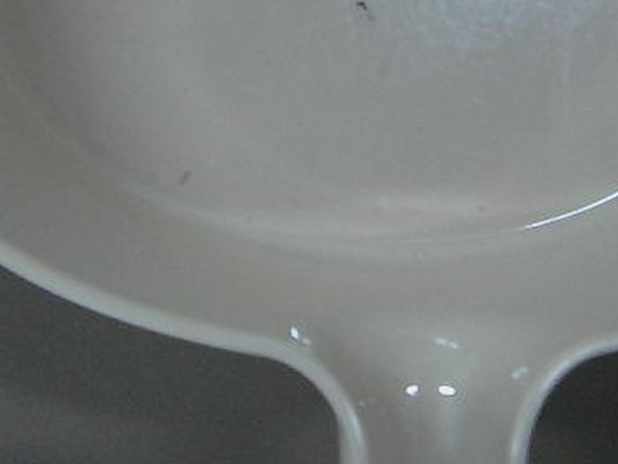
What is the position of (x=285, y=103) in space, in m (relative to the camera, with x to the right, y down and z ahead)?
(-0.005, -0.030, 0.192)

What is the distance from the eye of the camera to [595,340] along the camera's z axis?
143 mm

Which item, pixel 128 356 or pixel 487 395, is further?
pixel 128 356

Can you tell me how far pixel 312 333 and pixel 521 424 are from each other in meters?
0.040

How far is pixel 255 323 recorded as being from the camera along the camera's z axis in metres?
0.152

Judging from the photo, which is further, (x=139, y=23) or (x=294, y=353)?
(x=139, y=23)

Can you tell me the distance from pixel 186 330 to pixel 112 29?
7.9 cm

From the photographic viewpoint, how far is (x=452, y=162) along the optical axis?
190mm

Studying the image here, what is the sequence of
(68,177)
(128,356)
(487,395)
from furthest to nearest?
(128,356) > (68,177) > (487,395)

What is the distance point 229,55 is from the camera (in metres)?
0.192

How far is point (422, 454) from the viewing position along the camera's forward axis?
140mm

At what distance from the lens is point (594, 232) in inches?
6.98

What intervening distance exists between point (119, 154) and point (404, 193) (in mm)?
65

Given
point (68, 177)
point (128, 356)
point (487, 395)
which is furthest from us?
point (128, 356)

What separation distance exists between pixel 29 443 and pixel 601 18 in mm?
188

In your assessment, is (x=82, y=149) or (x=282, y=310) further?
(x=82, y=149)

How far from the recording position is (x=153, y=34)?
0.192m

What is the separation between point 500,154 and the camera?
189mm

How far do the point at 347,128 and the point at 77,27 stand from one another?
0.065m

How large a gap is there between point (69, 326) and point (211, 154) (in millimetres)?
72

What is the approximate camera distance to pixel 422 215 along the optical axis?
0.189 metres

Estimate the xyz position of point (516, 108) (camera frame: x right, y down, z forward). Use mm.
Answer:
(48, -29, 189)

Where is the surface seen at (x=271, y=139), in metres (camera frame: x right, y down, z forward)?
(-0.009, -0.022, 0.192)
